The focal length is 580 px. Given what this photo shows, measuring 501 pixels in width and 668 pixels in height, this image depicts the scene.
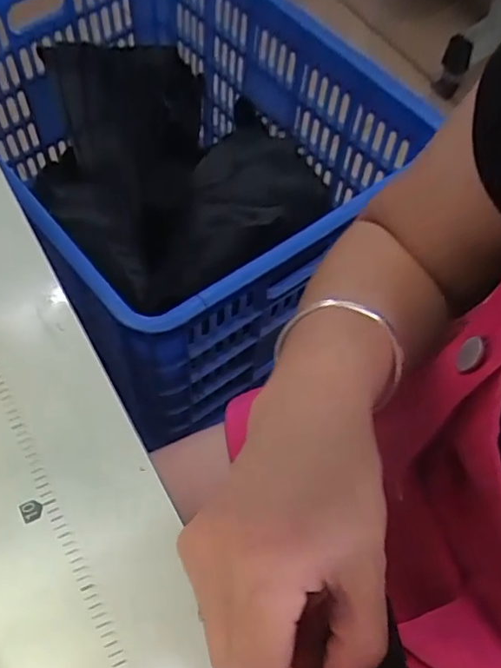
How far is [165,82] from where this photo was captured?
1.014m

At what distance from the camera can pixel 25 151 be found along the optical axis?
3.249ft

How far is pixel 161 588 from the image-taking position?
0.255 meters

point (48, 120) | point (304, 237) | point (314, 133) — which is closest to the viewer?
point (304, 237)

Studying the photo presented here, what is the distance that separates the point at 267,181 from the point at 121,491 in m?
0.533

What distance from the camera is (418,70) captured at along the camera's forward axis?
1.570 metres

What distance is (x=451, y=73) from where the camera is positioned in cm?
155.7

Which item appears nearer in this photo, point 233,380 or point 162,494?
point 162,494

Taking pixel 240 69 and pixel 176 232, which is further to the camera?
pixel 240 69

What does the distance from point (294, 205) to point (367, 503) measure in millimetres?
579

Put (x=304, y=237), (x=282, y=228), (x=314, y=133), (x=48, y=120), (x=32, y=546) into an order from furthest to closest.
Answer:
(x=48, y=120) → (x=314, y=133) → (x=282, y=228) → (x=304, y=237) → (x=32, y=546)

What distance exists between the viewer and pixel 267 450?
220 mm

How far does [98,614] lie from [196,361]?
0.411 m

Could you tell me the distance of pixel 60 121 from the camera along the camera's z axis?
0.988 meters

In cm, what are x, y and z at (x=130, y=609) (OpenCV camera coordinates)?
(-5.7, 13.1, 25.0)

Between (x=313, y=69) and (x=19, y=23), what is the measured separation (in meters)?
0.396

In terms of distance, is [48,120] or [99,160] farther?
[48,120]

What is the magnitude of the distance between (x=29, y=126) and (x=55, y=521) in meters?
0.849

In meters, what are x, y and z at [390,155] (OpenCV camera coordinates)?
(0.151, -0.191, 0.754)

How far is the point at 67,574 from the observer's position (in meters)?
0.257

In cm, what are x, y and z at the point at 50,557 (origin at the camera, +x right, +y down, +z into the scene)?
(-10.0, 11.1, 26.2)

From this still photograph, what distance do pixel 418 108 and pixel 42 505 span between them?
0.630 m

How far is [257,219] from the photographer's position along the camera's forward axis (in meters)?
0.700
